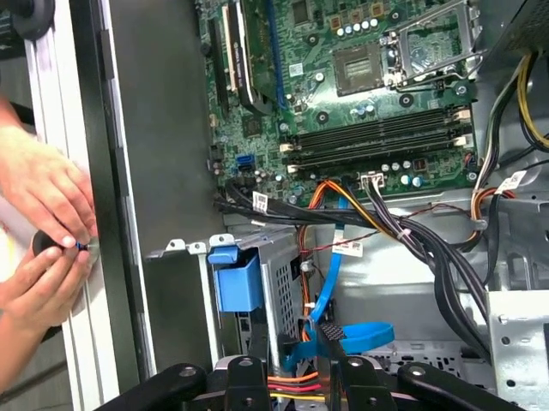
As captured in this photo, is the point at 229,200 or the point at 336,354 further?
the point at 229,200

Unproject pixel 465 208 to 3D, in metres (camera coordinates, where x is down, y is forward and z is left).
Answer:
(-0.001, 0.288, -0.165)

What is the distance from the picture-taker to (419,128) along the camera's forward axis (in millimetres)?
285

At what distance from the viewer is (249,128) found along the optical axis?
347mm

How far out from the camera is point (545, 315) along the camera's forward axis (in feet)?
0.485

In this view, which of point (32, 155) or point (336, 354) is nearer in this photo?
point (336, 354)

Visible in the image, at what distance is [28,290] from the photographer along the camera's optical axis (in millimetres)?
405

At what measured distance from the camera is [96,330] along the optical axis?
1.518 ft

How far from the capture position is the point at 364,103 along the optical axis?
307 mm

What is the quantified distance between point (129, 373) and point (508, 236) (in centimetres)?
25.8

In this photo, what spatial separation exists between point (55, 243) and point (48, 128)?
0.584 feet

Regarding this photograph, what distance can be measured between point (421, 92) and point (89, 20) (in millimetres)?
256

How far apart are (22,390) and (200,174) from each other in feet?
4.368

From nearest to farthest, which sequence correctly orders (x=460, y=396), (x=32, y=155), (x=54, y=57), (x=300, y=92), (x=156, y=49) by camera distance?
1. (x=460, y=396)
2. (x=156, y=49)
3. (x=300, y=92)
4. (x=32, y=155)
5. (x=54, y=57)

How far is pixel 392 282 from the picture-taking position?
32.4 cm

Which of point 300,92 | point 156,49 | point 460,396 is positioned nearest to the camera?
point 460,396

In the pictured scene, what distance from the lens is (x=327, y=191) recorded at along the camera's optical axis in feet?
0.970

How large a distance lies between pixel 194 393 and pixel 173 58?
286mm

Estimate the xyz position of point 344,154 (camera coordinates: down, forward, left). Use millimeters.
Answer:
(-49, 307, -65)

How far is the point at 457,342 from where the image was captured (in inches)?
12.12

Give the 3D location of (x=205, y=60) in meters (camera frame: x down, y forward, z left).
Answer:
(-0.159, 0.362, 0.072)

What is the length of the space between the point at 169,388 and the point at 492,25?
282 millimetres

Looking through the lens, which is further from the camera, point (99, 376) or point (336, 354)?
point (99, 376)
